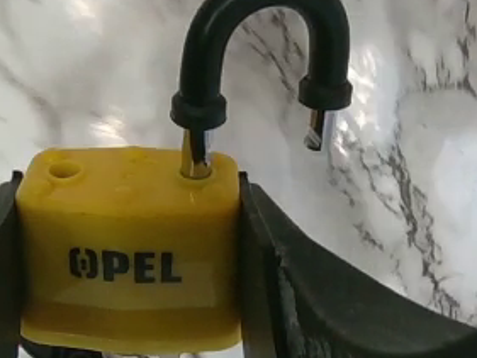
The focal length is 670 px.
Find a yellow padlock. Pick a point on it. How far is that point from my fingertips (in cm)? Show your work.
Where the fingertips would meet: pixel (133, 202), depth ≈ 14.9 cm
Yellow padlock: pixel (128, 238), depth ≈ 12.6 cm
Ahead = object depth - fingertip depth = 12.6 - 14.9 = -2.3 cm
Right of the fingertips ≈ 0.0 cm
Down from the fingertips ≈ 0.4 cm
Straight-line distance = sqrt(ahead^2 + right^2 + down^2) = sqrt((-2.3)^2 + 0.0^2 + 0.4^2) = 2.3 cm
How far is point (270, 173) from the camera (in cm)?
20.6
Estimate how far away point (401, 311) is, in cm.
7.8
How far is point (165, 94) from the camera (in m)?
0.202
